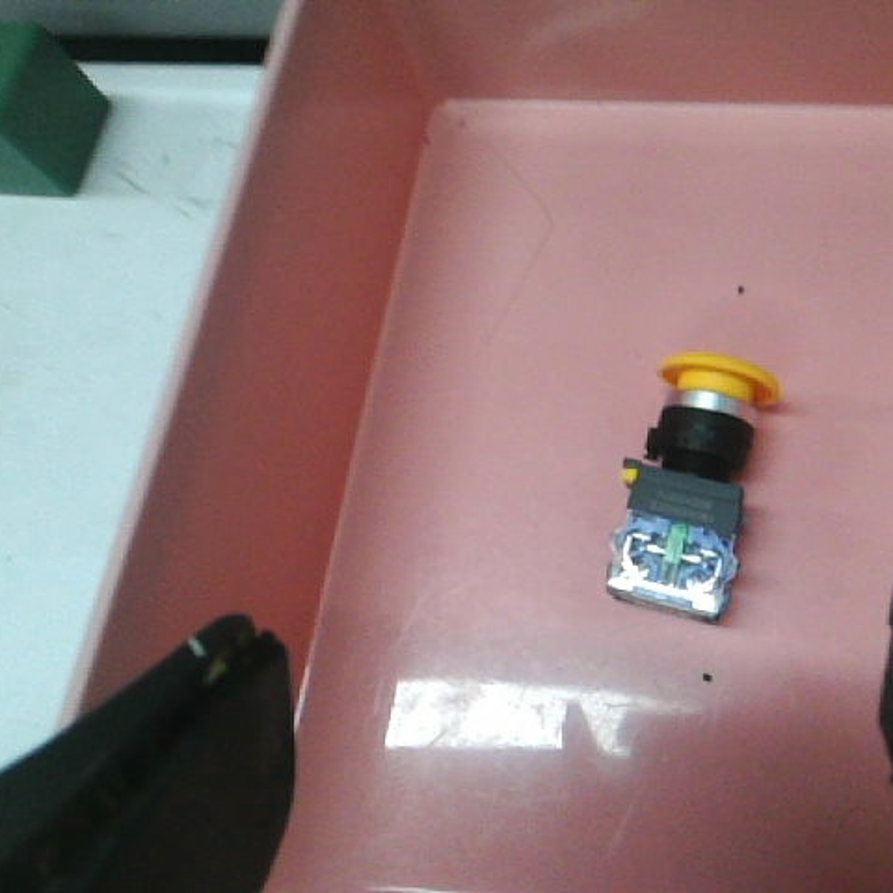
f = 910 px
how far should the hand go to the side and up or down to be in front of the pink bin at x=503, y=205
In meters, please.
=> Left: 0.027 meters, up: 0.028 meters
